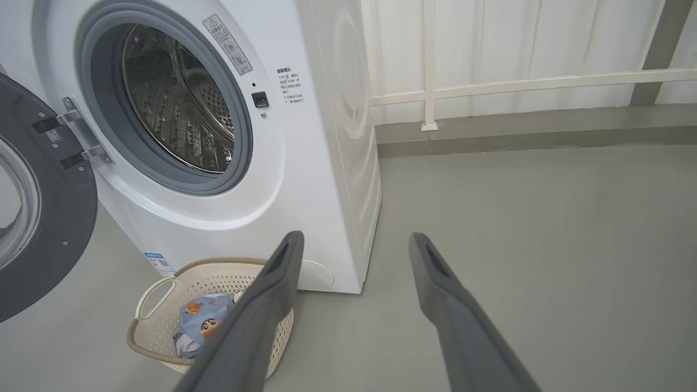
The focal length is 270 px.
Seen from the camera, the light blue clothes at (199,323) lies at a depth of 21.2 inches.
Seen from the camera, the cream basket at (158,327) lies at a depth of 21.4 inches.
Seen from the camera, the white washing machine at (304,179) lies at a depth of 17.7 inches.
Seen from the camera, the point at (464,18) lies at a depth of 38.2 inches.
